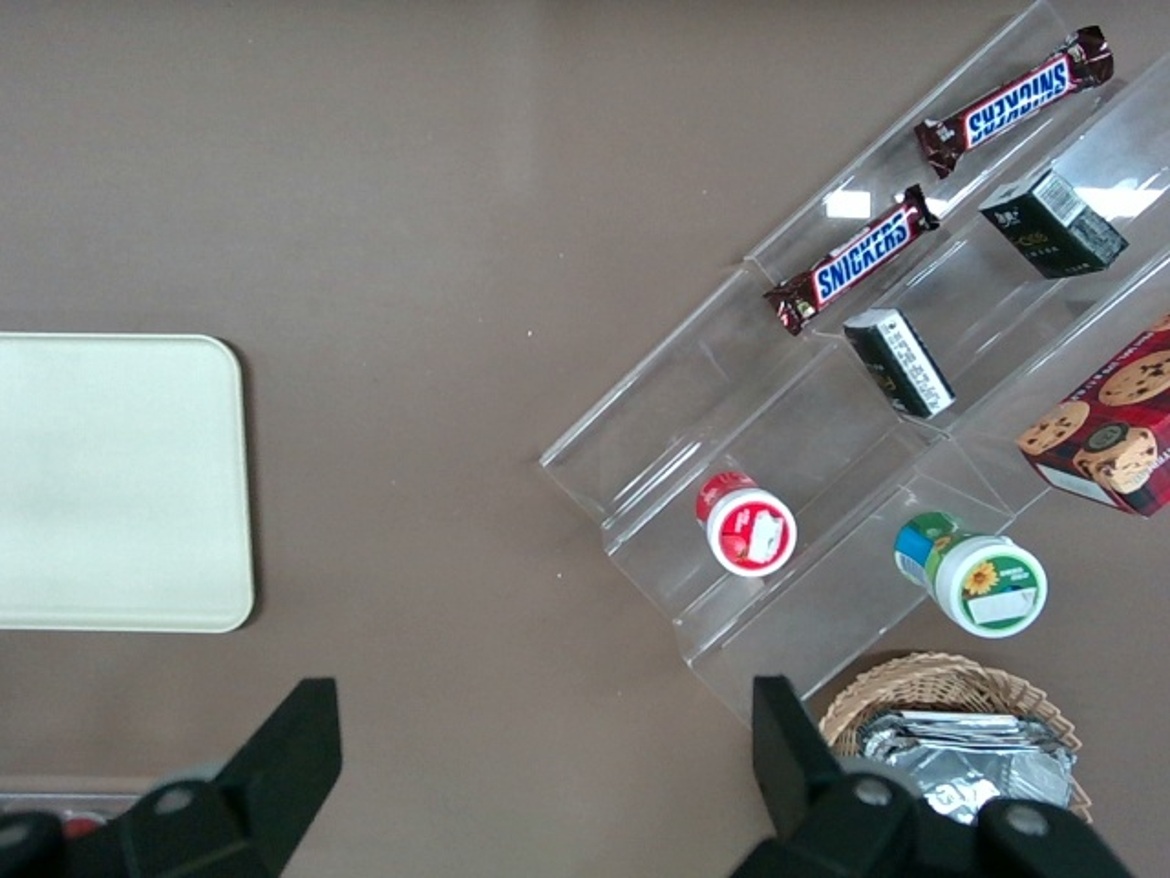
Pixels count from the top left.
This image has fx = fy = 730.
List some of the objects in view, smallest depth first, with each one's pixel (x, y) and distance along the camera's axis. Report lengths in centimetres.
white red round container: [750, 531]; 40.2 cm
small black box: [885, 341]; 43.2 cm
chocolate bar: [797, 299]; 50.5 cm
wicker basket: [918, 681]; 61.1 cm

